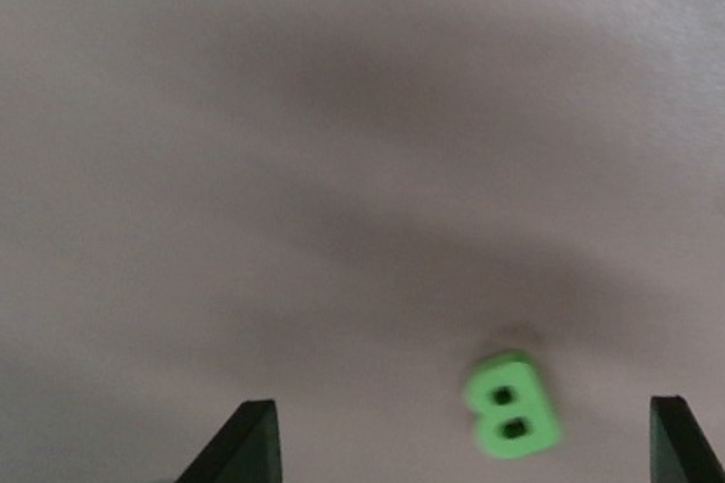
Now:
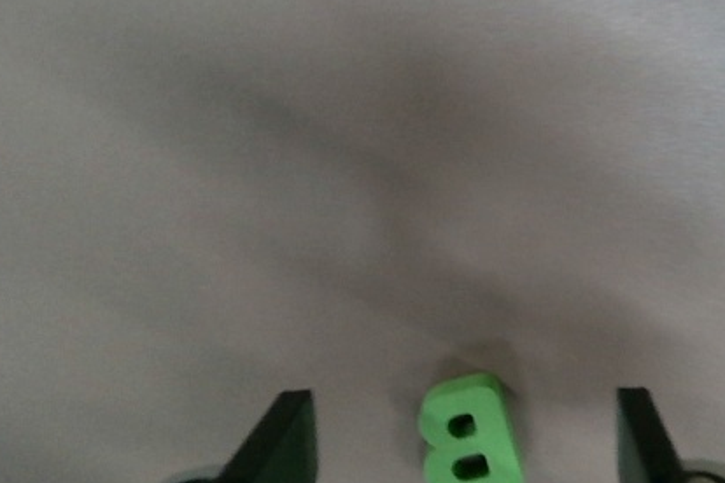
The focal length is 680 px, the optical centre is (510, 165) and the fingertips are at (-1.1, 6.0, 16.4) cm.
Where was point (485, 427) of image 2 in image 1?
[524, 395]
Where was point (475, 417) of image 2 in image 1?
[513, 387]
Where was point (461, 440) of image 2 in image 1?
[502, 407]
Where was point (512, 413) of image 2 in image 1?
[544, 380]
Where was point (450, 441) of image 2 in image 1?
[493, 408]
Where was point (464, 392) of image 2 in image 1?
[503, 367]
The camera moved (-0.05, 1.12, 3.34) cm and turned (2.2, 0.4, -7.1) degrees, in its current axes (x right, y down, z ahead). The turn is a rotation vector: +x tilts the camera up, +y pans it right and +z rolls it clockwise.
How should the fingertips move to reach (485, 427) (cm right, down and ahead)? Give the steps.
Match in image 1: (524, 395)
Lens distortion: small
Without the rotation = (524, 395) rotated by (-2.2, -0.4, 7.1) degrees = (489, 424)
Shift in x = 489 − 485 = 4 px, too small to triangulate
Estimated depth ≈ 16.7 cm
Right of the camera = (x − centre x) × depth ÷ focal length = (485 − 510) × 16.7 ÷ 680 = -0.6 cm
Down from the camera = (y − centre y) × depth ÷ focal length = (427 − 165) × 16.7 ÷ 680 = 6.4 cm
Offset = (right, down, depth) − fingertips = (-0.6, 6.4, 16.7) − (-1.1, 6.0, 16.4) = (0.5, 0.4, 0.3) cm
Between the fingers? yes
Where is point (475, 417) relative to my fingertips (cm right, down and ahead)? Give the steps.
Match in image 1: (513, 387)
Lens distortion: small
Without the rotation = (513, 387) rotated by (-2.2, -0.4, 7.1) degrees = (479, 415)
Shift in x = 479 − 475 = 4 px, too small to triangulate
Estimated depth ≈ 16.7 cm
Right of the camera = (x − centre x) × depth ÷ focal length = (475 − 510) × 16.7 ÷ 680 = -0.9 cm
Down from the camera = (y − centre y) × depth ÷ focal length = (417 − 165) × 16.7 ÷ 680 = 6.2 cm
Offset = (right, down, depth) − fingertips = (-0.9, 6.2, 16.7) − (-1.1, 6.0, 16.4) = (0.2, 0.2, 0.3) cm
Between the fingers? yes
